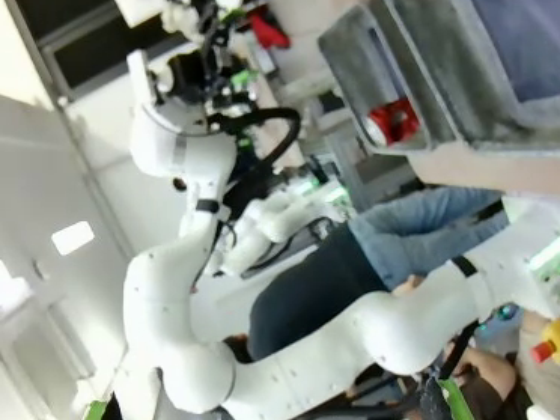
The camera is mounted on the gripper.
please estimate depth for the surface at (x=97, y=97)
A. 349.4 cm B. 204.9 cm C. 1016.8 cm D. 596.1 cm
D.
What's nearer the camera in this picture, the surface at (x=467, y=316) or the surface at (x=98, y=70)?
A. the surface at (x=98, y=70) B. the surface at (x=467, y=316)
B.
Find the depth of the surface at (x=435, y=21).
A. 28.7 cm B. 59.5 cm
B.
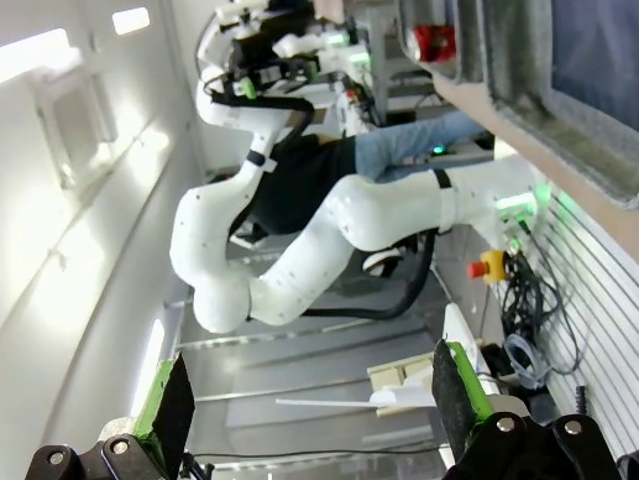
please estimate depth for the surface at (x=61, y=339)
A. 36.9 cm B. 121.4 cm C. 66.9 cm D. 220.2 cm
D.
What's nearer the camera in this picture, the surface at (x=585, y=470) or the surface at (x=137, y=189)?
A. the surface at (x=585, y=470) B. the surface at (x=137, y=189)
A.
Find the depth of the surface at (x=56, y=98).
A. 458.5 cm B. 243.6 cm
B.
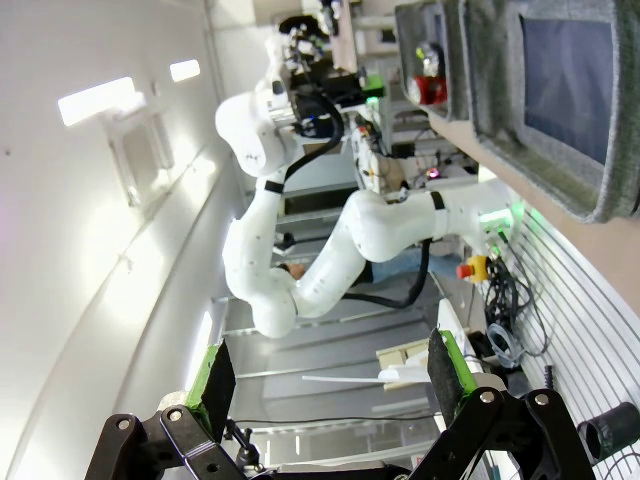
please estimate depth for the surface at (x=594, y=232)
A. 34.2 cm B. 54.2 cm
A.
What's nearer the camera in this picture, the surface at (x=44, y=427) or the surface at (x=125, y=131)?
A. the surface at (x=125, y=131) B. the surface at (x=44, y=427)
B.
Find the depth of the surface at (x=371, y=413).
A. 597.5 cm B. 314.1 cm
B.
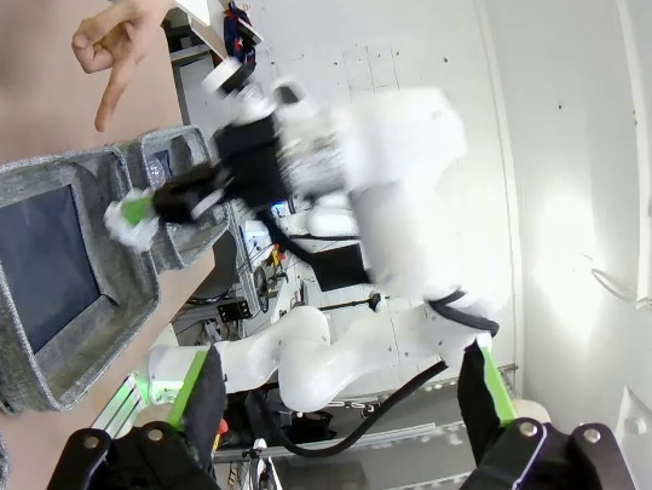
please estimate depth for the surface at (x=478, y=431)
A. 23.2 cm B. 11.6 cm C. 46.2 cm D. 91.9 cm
B.
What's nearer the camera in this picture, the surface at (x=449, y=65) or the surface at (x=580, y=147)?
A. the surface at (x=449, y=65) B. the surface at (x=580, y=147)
B.
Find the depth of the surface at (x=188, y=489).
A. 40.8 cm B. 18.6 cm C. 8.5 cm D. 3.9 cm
C.
